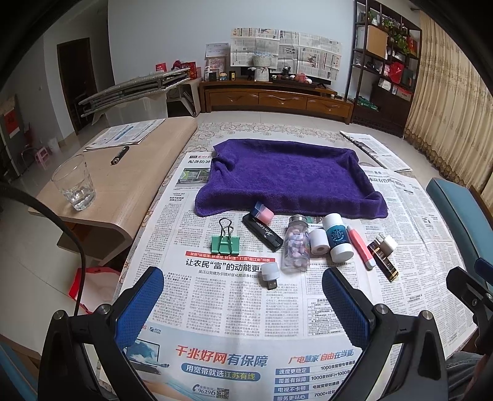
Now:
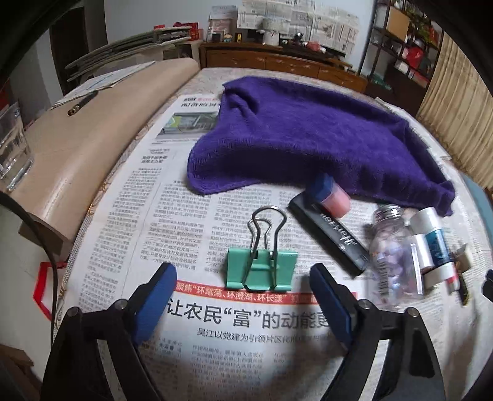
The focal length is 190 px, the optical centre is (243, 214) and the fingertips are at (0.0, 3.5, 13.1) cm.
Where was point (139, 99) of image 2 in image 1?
[160, 159]
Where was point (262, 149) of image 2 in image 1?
[228, 194]
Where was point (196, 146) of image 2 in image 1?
[198, 193]
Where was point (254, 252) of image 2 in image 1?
[221, 236]
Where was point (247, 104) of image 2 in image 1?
[225, 166]
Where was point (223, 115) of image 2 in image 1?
[212, 174]
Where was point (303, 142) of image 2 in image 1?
[258, 185]
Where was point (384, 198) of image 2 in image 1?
[304, 211]
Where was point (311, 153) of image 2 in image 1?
[252, 194]
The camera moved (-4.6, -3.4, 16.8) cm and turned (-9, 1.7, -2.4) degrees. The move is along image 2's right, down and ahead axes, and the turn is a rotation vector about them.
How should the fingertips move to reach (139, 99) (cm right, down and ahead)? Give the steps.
Same point in image 1: (160, 159)
Lens distortion: too large to triangulate
Depth ≈ 20.3 cm
Right of the camera ≈ -14.9 cm
Down from the camera ≈ -16.4 cm
Offset = (right, down, depth) - fingertips = (-14.9, -16.4, 20.3) - (0.0, 3.5, 13.1) = (-14.9, -19.9, 7.2) cm
Between the fingers? no
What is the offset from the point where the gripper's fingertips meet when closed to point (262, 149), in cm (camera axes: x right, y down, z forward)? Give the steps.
Same point in image 1: (228, 194)
Lens distortion: small
Corrected for the turn = (228, 194) rotated by (9, -1.7, 2.4) degrees = (223, 162)
Shift in x = 223 - 262 = -39 px
Pixels from centre = 223 - 243 = -20 px
Depth = (focal length * move right - pixels from centre * move ahead) / shift = (190 * (-4.6) - (-20) * 16.8) / (-39) = (-874 - (-336)) / (-39) = -538 / (-39) = 13.8 cm
Right of the camera ≈ 1.5 cm
Down from the camera ≈ -5.0 cm
Offset = (right, down, depth) - fingertips = (1.5, -5.0, 13.8) - (0.0, 3.5, 13.1) = (1.5, -8.5, 0.7) cm
Between the fingers? no
